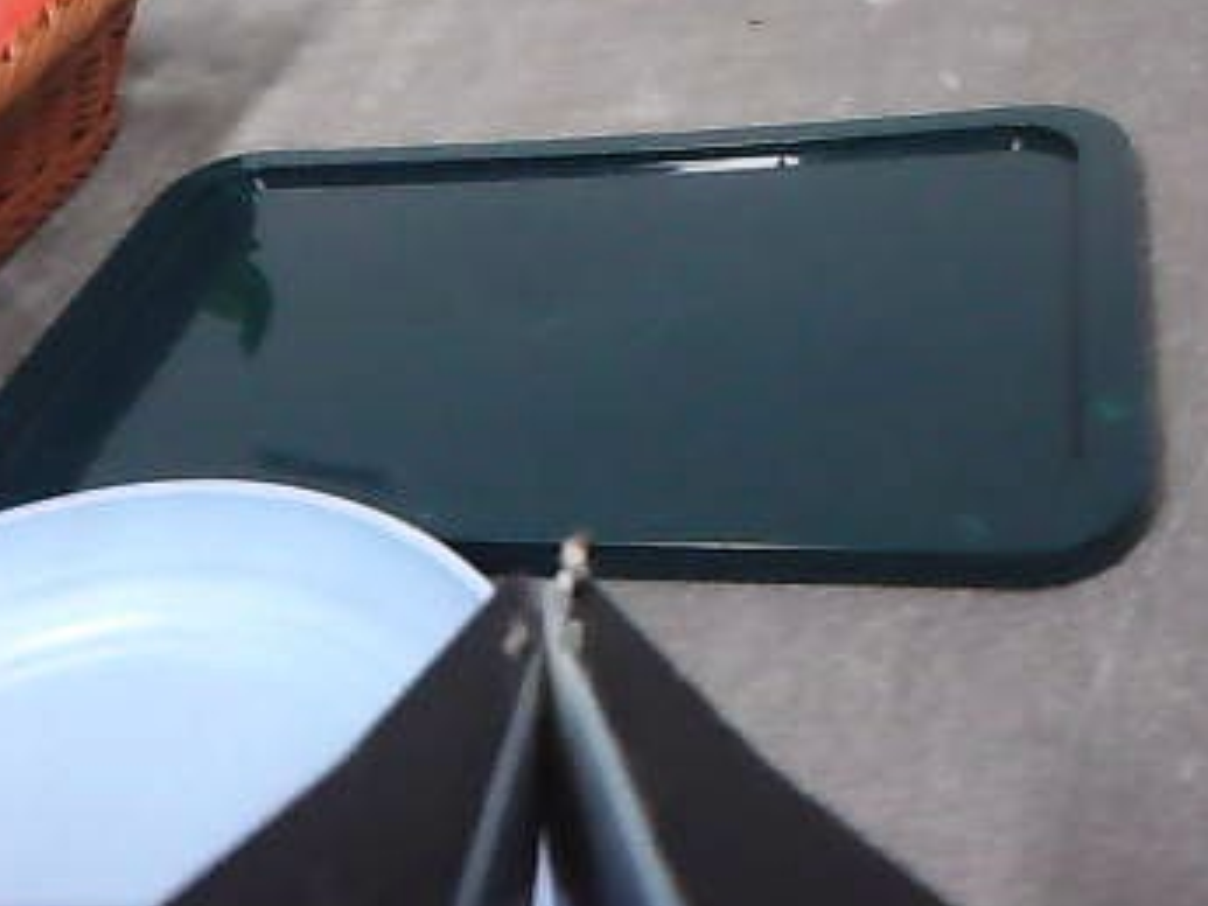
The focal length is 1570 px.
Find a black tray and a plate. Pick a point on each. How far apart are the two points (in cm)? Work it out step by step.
Black tray: pixel (772, 351), depth ≈ 34.7 cm
Plate: pixel (47, 704), depth ≈ 30.6 cm
Gap across the image ≈ 16.1 cm
Depth gap = 34.7 - 30.6 = 4.1 cm
Total distance = √(gap across the image² + depth gap²) = √(16.1² + 4.1²) = 16.6 cm
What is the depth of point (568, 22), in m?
0.52
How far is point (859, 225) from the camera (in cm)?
38.0
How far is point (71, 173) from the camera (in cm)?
48.3
